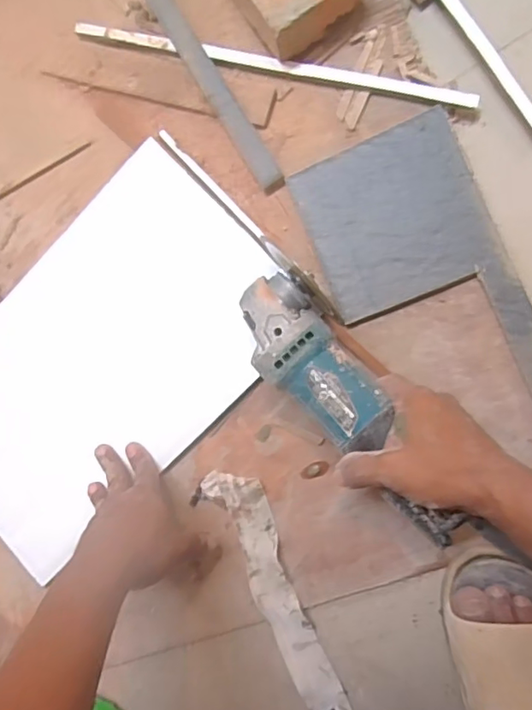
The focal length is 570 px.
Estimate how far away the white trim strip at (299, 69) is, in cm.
52.9
